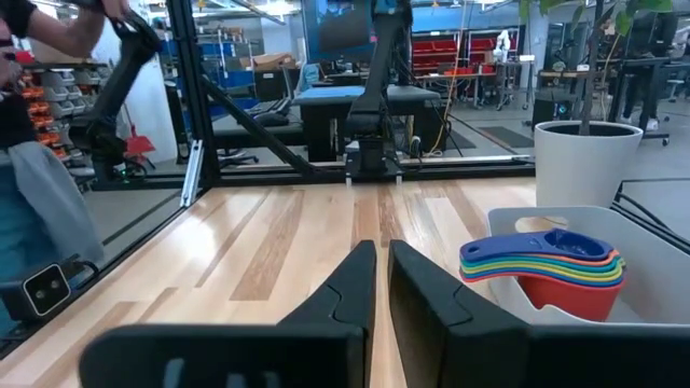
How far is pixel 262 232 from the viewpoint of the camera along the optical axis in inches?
21.88

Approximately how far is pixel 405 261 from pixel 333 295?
0.03 m

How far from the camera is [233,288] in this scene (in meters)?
0.41

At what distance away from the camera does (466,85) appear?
4.16 metres

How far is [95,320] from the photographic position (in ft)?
1.20

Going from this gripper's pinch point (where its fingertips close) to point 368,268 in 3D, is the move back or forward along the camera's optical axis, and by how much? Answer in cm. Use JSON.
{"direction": "back", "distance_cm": 2.6}

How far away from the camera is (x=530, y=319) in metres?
0.28

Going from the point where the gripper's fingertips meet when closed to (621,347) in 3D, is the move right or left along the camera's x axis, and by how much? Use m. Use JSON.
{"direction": "right", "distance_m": 0.017}

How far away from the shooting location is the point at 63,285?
392mm

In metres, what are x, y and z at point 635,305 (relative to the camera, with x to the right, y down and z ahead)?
(0.274, 0.104, 0.336)

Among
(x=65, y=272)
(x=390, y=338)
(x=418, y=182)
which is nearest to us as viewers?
(x=390, y=338)

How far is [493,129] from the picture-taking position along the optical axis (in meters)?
3.41

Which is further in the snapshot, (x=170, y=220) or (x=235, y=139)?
(x=235, y=139)

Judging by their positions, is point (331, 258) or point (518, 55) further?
point (518, 55)

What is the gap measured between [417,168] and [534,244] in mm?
495

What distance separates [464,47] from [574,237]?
4.25m

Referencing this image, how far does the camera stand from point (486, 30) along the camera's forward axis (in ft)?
13.13

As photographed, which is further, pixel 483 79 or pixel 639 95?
pixel 483 79

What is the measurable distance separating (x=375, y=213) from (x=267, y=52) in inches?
140.87

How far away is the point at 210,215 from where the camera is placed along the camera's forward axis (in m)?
0.63

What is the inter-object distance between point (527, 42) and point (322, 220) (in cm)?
421.5

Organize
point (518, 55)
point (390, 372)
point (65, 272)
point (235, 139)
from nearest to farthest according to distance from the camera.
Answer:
point (390, 372)
point (65, 272)
point (235, 139)
point (518, 55)

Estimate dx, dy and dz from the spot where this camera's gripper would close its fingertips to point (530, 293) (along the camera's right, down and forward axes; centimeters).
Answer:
(15.5, 7.0, 21.3)

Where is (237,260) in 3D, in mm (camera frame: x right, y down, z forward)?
(-151, 85, 473)

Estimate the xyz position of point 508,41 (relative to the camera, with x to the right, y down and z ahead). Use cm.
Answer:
(177.6, -175.6, 395.4)

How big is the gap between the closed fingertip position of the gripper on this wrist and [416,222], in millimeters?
457

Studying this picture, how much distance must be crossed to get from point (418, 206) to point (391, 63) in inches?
13.61
